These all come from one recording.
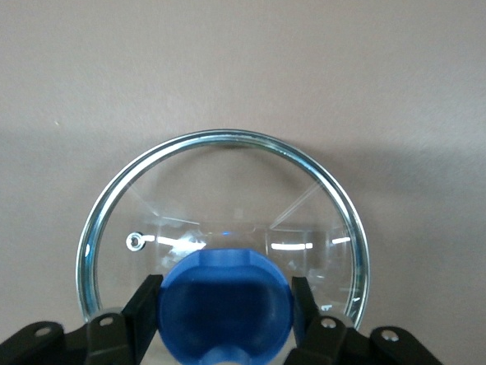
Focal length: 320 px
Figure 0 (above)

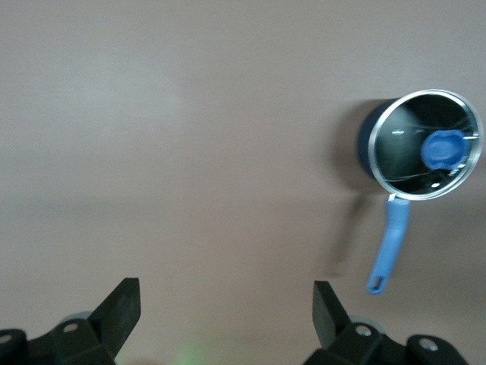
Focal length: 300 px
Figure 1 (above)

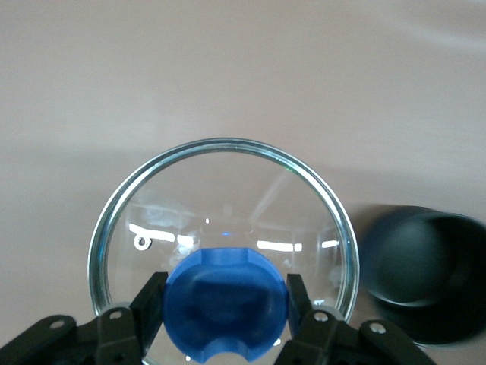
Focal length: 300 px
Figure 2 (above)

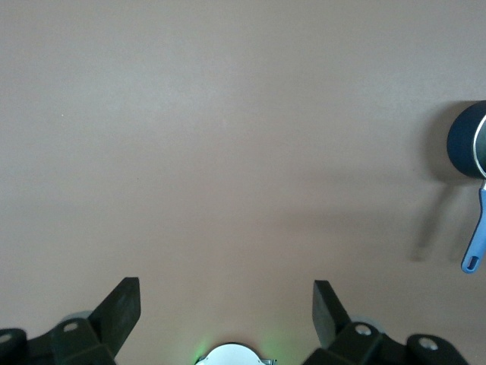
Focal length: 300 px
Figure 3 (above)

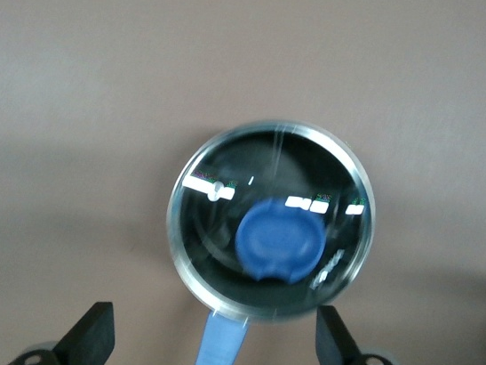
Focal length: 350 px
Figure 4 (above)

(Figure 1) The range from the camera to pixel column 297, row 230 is 22.7 inches.
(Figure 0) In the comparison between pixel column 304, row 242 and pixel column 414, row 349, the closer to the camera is pixel column 414, row 349.
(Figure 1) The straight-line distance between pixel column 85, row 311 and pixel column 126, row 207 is 9.6 inches.
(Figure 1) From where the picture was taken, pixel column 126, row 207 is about 22.4 inches away.
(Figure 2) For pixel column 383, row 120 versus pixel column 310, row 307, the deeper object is pixel column 383, row 120.
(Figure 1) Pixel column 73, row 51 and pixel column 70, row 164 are 7.9 inches apart.
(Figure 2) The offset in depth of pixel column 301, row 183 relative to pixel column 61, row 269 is -3.0 inches.
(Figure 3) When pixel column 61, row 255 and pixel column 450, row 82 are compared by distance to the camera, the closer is pixel column 450, row 82.
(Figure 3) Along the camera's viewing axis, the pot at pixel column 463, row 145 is 21.9 inches out.
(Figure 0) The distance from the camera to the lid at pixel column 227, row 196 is 8.7 inches.
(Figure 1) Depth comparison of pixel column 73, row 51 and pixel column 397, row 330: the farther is pixel column 397, row 330.
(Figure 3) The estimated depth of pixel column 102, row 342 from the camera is 4.6 inches.
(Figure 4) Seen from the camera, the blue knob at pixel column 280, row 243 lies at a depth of 9.4 inches.
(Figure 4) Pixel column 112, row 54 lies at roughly 13.9 inches from the camera.
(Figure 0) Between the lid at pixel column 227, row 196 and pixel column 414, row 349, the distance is 5.8 inches.
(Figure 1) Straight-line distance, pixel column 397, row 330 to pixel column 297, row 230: 12.5 inches.
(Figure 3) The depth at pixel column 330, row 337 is 4.7 inches.
